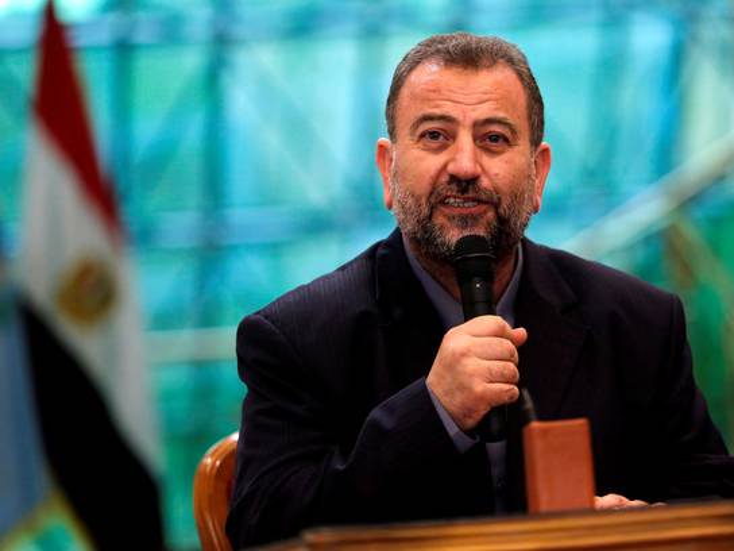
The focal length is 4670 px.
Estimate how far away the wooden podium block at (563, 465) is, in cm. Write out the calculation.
Edge pixels: (560, 420), (560, 511)
Real span: about 8.0 cm
Span in the image = 511 - 420 = 91 px
Distance = focal length * real span / span in the image = 4670 * 8.0 / 91 = 410.5 cm
